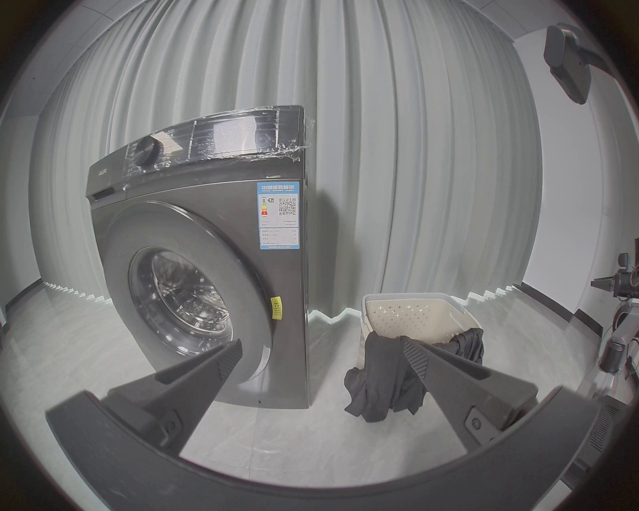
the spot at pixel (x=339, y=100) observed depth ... 24.6 in
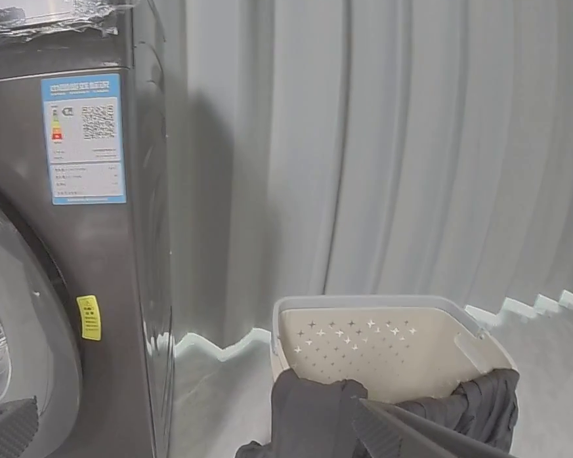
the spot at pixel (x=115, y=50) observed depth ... 9.0 in
